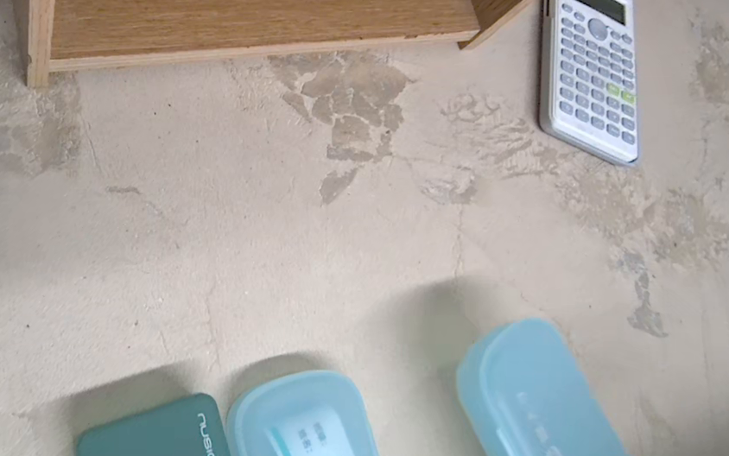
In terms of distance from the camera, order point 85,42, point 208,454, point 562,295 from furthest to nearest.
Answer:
point 562,295 > point 85,42 > point 208,454

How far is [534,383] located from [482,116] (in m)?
0.19

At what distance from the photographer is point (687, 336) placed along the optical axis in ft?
1.59

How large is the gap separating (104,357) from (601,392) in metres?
0.32

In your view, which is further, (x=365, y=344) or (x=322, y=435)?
(x=365, y=344)

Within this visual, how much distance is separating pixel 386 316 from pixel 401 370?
0.098 ft

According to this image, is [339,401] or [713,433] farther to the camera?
[713,433]

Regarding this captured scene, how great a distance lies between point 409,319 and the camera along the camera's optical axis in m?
0.37

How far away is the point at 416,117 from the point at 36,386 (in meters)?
0.29

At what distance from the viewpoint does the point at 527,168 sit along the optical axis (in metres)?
0.46

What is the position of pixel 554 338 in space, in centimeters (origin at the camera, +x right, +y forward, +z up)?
(9.5, 35.3, -5.5)

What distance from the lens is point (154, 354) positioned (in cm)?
28.2

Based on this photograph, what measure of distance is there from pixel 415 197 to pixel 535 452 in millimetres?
153

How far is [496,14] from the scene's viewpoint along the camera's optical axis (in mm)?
430

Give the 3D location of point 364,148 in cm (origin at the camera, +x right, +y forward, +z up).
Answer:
(-0.4, 38.7, 4.9)

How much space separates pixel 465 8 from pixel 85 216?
30.0cm

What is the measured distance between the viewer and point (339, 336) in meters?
0.34

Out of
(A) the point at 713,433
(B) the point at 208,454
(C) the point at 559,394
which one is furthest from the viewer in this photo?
(A) the point at 713,433

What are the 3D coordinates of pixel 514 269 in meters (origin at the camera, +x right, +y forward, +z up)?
(0.091, 0.421, -0.025)

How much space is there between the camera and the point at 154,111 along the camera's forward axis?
0.32m

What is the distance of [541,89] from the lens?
47.9cm

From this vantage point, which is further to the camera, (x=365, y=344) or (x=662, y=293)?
(x=662, y=293)

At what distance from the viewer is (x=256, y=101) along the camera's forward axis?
13.96 inches
